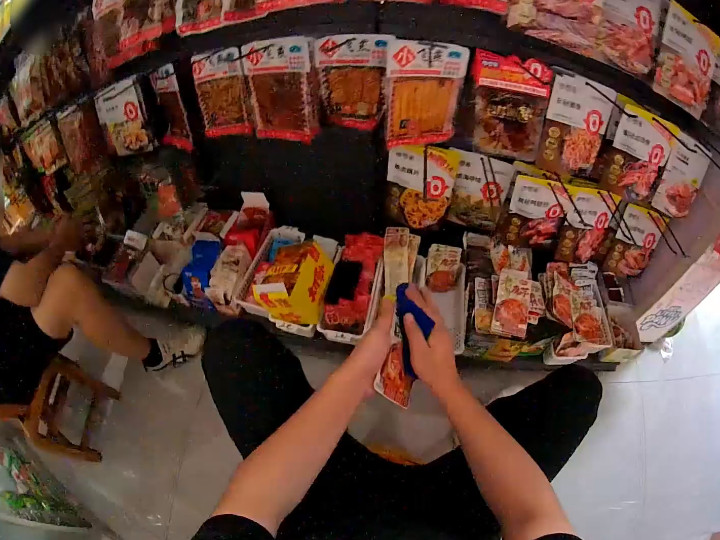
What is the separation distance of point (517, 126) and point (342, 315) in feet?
1.994

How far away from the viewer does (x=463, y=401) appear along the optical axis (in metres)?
0.359

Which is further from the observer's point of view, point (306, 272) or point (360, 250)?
point (360, 250)

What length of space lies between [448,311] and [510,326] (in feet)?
0.832

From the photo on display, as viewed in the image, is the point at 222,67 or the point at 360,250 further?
the point at 360,250

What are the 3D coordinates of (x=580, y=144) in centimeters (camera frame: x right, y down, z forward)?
(50.7, -29.4, 54.6)

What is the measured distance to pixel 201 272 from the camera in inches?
33.81

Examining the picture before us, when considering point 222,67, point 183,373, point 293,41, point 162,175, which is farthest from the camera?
point 183,373

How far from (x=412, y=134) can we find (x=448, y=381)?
1.672 feet

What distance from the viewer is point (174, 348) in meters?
0.867

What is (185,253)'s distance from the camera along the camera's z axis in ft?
2.949

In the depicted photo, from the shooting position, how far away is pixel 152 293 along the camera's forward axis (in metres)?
0.848

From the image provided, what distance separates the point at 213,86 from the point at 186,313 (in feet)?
2.179

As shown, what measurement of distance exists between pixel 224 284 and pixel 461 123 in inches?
29.31

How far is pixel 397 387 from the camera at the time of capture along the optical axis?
40.7 centimetres

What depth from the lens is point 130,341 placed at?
0.843m

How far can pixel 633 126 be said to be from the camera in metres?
0.444

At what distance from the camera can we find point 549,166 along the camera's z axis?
2.023 feet

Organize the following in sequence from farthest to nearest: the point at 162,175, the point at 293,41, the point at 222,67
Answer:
1. the point at 162,175
2. the point at 222,67
3. the point at 293,41

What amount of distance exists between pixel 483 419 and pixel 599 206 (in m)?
0.707

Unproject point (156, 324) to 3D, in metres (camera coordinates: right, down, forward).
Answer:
(-0.673, 0.179, 0.858)

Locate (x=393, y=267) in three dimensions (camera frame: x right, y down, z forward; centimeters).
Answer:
(9.6, -0.6, 89.5)
